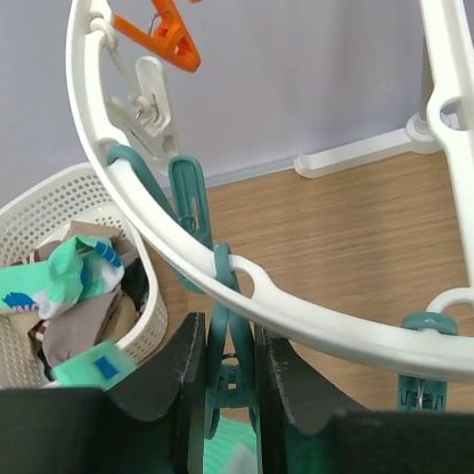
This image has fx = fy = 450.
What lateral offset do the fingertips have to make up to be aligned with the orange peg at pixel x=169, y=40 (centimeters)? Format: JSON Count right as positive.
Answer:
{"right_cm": -3.4}
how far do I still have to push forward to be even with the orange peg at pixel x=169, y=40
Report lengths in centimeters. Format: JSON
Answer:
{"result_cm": 14.7}
